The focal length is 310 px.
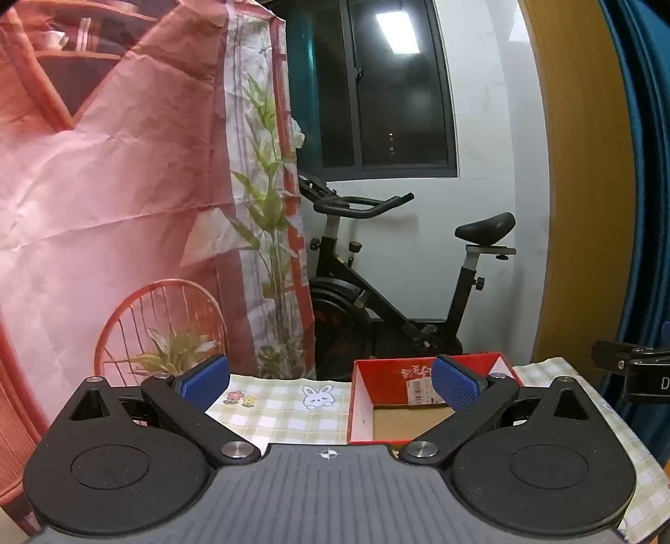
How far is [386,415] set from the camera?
61.0cm

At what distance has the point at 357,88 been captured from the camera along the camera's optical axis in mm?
1450

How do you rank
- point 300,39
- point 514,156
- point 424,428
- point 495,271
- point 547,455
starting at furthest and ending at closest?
point 300,39 > point 495,271 > point 514,156 > point 424,428 > point 547,455

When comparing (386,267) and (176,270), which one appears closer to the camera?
(176,270)

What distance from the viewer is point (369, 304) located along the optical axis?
1338 millimetres

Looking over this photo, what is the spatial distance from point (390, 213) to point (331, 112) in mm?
692

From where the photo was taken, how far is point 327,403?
67.6cm

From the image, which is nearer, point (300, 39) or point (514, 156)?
point (514, 156)

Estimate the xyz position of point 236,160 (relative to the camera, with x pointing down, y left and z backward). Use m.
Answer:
(-0.353, 0.268, -0.817)

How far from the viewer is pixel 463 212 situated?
135.2 cm

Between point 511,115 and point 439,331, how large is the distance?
1.037 meters

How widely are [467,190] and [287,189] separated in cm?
82.8

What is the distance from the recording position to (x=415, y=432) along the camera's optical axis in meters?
0.556

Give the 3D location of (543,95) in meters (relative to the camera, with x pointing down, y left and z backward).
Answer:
(-0.549, -0.621, -0.628)

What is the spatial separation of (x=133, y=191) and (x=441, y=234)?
128.8cm

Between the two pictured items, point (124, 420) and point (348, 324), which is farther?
point (348, 324)

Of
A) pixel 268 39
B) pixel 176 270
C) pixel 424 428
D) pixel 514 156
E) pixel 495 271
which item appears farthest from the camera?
pixel 495 271

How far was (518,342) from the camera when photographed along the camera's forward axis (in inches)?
46.37

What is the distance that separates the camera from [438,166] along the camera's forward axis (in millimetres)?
1407

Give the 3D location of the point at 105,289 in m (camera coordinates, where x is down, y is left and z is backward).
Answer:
(0.010, 0.419, -0.474)

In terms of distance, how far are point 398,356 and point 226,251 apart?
36.43 inches

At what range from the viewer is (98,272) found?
17.97 inches

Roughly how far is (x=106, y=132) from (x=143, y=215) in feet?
0.642
